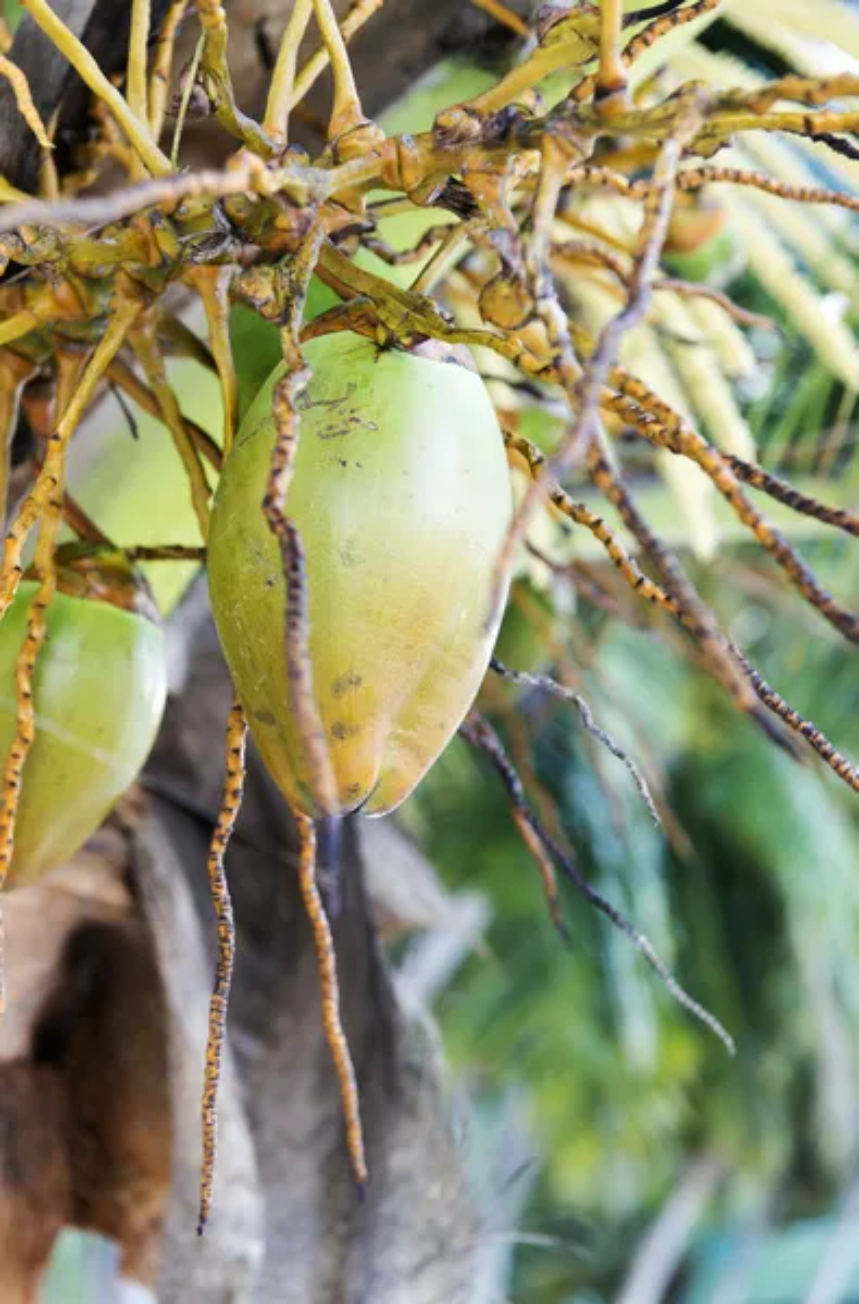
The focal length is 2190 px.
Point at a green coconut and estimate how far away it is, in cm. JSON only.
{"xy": [366, 563], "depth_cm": 106.5}
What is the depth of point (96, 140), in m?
1.417
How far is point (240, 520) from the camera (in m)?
1.092
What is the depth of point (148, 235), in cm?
120.0
